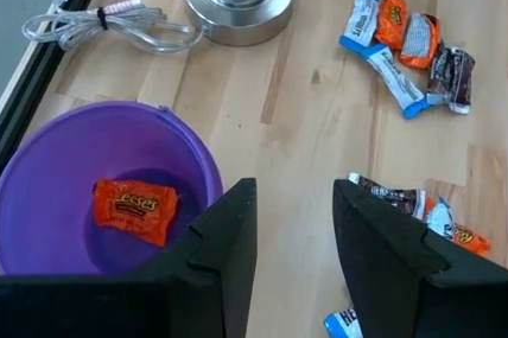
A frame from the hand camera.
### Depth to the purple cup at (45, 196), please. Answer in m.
about 0.296m

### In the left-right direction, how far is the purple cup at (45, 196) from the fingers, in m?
left: 0.179m

